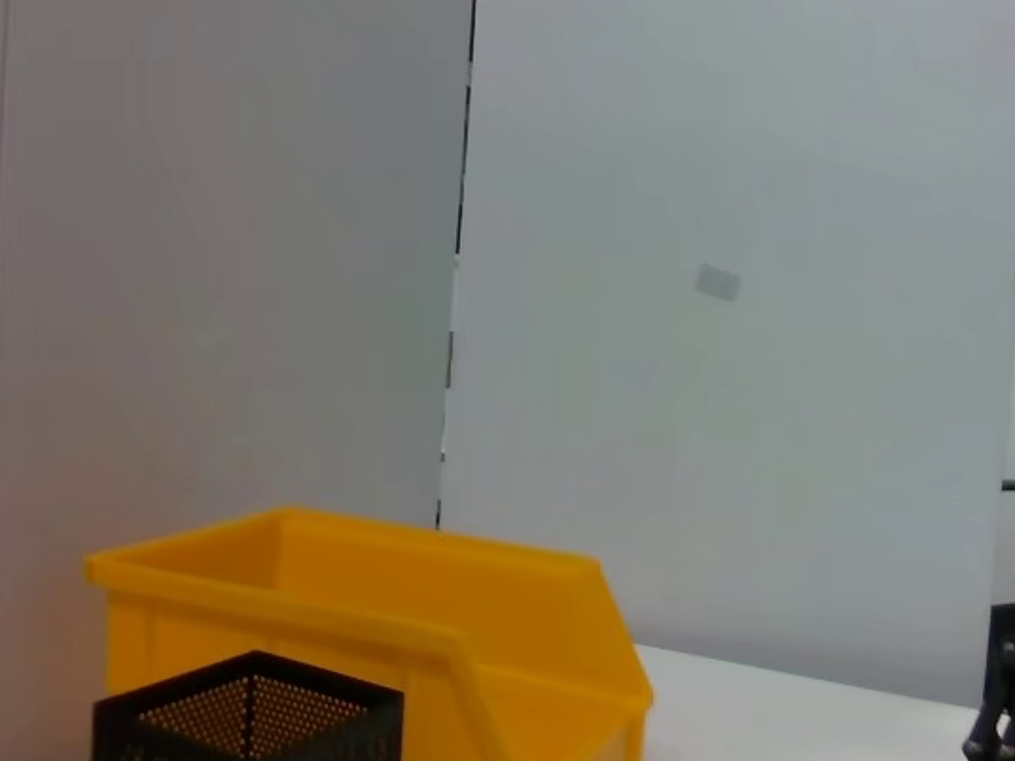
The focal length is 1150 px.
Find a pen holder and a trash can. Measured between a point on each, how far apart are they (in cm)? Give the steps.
Pen holder: at (249, 727), depth ~ 42.5 cm
Trash can: at (373, 616), depth ~ 44.4 cm
Gap across the image ~ 5.5 cm
Depth gap = 44.4 - 42.5 = 1.9 cm
Total distance = sqrt(gap across the image**2 + depth gap**2) = sqrt(5.5**2 + 1.9**2) = 5.8 cm
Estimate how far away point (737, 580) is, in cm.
82.5
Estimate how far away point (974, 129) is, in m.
0.779
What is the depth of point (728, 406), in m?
0.823
